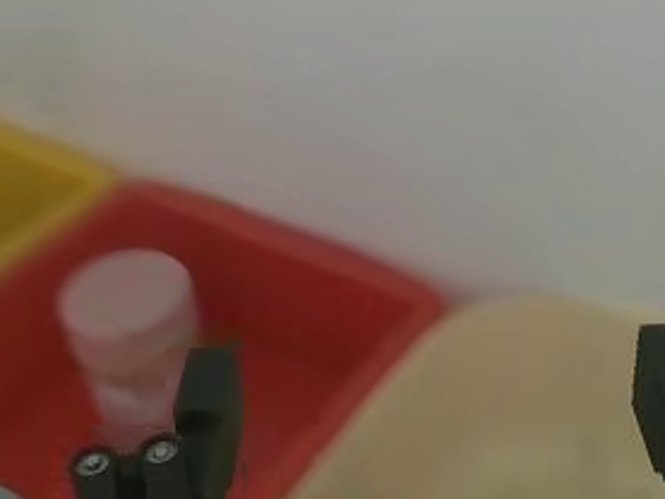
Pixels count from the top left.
[request] Depth reading at the surface at column 51, row 365?
[reply] 443 millimetres
[request] is the surface at column 241, row 301 closer than 220 millimetres to the camera
Yes or no?
[reply] no
[request] Quick one: the surface at column 166, row 101 nearer the lens than the surface at column 534, row 274? Yes or no?
[reply] no
[request] How much distance lies between the surface at column 390, row 262 and the surface at column 507, row 243, point to point?
[reply] 60 millimetres
[request] Depth of the surface at column 387, row 418 from the viewer?
[reply] 333 millimetres
